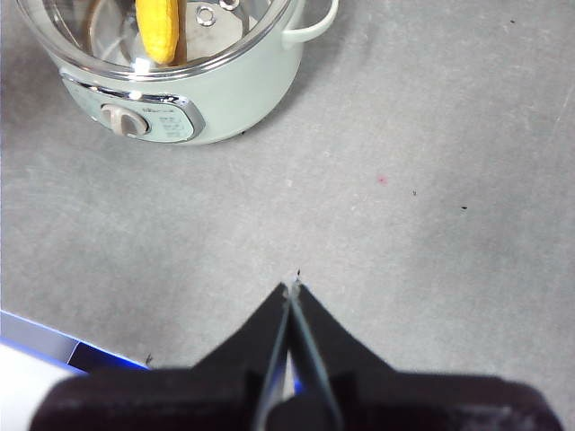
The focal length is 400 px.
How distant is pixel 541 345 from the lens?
0.391 meters

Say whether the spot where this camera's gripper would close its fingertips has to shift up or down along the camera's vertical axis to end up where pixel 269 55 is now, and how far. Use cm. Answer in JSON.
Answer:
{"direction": "up", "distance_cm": 16.2}

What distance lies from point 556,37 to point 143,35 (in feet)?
1.528

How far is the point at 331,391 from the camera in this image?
0.072 meters

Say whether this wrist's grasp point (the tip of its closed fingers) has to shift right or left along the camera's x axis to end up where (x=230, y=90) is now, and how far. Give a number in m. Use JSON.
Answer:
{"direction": "left", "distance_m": 0.055}

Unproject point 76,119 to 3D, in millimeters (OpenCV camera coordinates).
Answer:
(-240, -104, 448)

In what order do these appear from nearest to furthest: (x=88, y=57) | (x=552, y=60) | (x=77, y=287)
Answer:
(x=88, y=57)
(x=77, y=287)
(x=552, y=60)

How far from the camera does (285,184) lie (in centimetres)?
43.3

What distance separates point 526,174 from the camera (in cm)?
43.6

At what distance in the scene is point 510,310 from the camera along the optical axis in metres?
0.399

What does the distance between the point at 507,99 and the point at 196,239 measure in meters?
0.377

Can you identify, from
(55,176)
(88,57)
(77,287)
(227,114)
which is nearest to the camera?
(88,57)

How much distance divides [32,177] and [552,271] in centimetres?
54.5

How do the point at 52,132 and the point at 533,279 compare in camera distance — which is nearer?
the point at 533,279

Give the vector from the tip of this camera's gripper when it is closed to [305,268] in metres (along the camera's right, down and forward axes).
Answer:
(0.011, 0.029, 0.276)

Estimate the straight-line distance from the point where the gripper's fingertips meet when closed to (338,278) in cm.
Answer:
27.9

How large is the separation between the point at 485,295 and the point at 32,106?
1.712 feet

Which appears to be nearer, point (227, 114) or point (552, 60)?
point (227, 114)

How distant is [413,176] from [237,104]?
20.0cm

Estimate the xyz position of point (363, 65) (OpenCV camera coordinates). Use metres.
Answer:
(0.080, -0.172, 0.470)

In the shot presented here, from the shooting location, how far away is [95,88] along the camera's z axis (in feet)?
1.085

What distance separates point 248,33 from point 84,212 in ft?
0.823

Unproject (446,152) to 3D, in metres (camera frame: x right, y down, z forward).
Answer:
(0.165, -0.068, 0.442)

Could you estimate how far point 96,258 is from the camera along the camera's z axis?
1.344 ft

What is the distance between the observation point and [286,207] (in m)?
0.426

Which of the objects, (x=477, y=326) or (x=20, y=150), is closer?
(x=477, y=326)

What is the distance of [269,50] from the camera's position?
343mm
